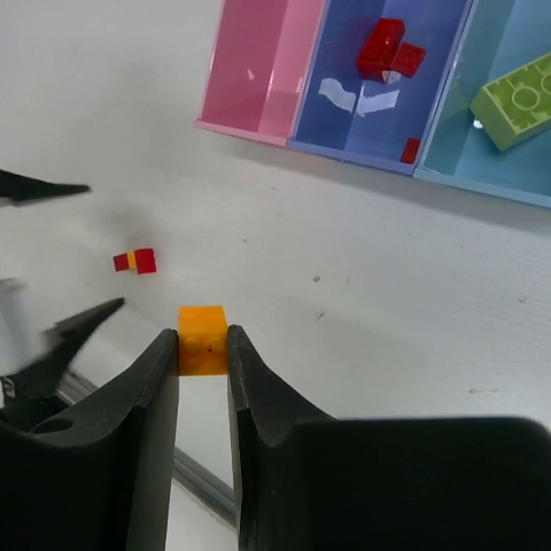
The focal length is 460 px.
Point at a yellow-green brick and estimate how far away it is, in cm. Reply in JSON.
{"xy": [530, 94], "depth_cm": 23.0}
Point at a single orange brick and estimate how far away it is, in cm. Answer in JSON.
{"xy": [203, 338], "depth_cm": 14.2}
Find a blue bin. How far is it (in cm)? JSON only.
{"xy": [367, 103], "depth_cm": 30.1}
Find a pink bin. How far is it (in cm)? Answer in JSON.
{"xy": [258, 69], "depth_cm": 33.1}
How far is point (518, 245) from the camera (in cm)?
26.0
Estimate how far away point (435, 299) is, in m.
0.29
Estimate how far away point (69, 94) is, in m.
0.50
